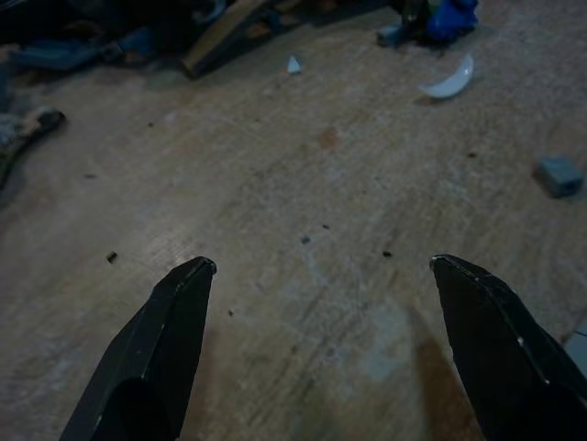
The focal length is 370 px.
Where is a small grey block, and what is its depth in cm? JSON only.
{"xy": [559, 175], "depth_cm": 14.7}
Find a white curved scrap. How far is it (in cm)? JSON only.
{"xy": [448, 82], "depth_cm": 19.9}
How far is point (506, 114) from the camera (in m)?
0.178
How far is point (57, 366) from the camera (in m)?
0.146
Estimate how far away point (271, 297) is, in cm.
14.5
